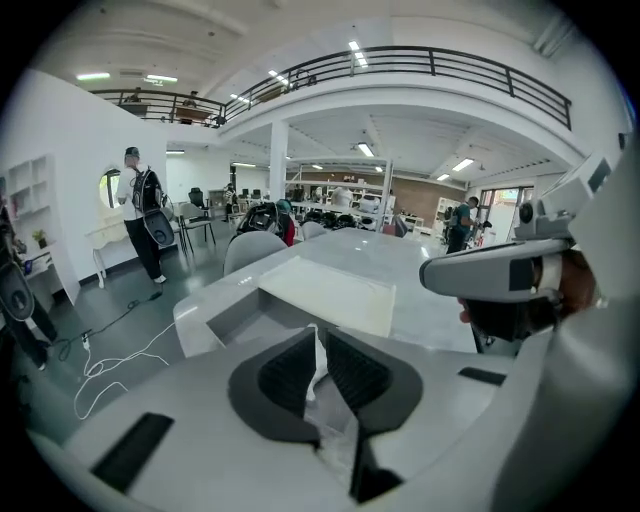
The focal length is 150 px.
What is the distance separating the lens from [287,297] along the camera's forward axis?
0.842 ft

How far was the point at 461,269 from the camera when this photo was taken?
0.076 m

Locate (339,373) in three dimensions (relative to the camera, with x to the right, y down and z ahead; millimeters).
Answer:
(13, 79, 86)

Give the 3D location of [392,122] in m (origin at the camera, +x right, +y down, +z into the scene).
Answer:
(1.404, -2.616, 2.220)

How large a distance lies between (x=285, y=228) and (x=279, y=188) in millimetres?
1808

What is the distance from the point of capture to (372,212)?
2.308 metres

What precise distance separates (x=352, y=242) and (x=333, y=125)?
334.8cm

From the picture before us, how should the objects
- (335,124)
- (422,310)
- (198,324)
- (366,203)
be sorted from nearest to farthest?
(198,324) < (422,310) < (366,203) < (335,124)

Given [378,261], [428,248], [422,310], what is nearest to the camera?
[422,310]

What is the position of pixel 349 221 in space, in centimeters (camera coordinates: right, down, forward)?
(53.2, -63.7, 273.2)

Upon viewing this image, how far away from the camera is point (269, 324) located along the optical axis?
0.275 metres

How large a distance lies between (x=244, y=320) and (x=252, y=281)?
162 mm

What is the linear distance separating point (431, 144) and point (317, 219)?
10.760 ft

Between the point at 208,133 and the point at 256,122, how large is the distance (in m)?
1.679

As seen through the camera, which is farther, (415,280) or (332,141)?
(332,141)

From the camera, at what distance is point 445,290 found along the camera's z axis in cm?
8.6

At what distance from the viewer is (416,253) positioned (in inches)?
29.58

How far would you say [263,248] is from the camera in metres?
0.618

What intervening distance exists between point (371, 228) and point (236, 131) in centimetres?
404.0

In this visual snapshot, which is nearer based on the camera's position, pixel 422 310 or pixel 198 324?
pixel 198 324

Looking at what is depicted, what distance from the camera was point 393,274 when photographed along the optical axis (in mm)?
518

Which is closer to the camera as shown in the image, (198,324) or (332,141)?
(198,324)

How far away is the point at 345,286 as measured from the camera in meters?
0.299
